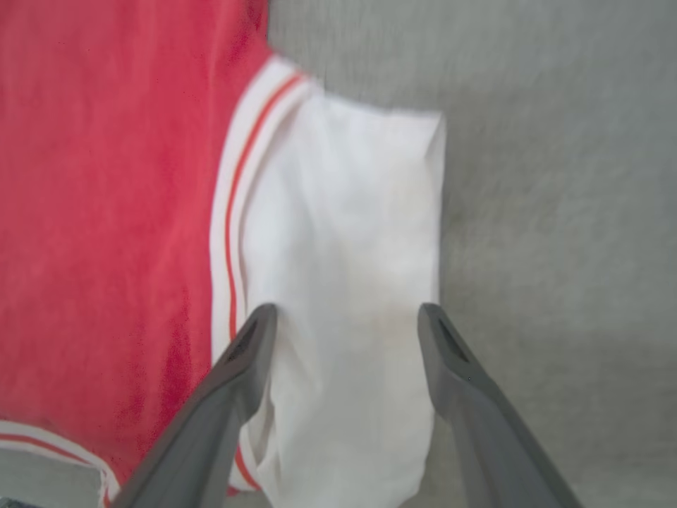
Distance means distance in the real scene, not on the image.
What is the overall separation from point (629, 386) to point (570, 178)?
6.6 cm

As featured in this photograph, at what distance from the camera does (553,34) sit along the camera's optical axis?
0.364 feet

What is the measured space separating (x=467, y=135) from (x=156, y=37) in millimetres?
128

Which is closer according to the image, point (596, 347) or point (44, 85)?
point (596, 347)

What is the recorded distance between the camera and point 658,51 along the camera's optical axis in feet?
0.341

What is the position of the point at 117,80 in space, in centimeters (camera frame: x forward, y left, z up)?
(14.4, 9.4, 7.3)

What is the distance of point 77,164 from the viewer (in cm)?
14.8

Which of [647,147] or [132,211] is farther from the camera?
[132,211]

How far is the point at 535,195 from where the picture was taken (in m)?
0.111

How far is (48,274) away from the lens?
0.487ft

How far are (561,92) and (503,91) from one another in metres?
0.018

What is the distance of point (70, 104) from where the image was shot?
149 millimetres

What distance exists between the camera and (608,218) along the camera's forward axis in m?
0.105

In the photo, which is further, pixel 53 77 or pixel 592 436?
pixel 53 77

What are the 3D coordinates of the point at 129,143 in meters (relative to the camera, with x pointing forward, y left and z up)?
(0.143, 0.087, 0.046)

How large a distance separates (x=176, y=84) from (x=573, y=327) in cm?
16.8

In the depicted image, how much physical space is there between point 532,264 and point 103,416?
175 mm

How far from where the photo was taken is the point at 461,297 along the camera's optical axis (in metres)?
0.116

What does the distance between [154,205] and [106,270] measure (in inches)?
1.36

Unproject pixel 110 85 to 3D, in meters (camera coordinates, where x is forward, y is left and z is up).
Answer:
(0.145, 0.097, 0.072)

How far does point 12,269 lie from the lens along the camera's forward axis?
0.152 meters
